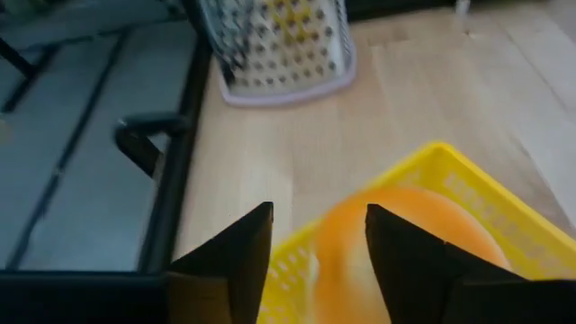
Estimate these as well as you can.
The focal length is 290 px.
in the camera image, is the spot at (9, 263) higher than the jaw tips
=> no
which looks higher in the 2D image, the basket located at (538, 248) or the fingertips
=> the fingertips
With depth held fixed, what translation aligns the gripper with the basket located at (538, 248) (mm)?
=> right 121 mm, down 38 mm
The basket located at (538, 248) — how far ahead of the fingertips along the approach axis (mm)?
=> 32 mm
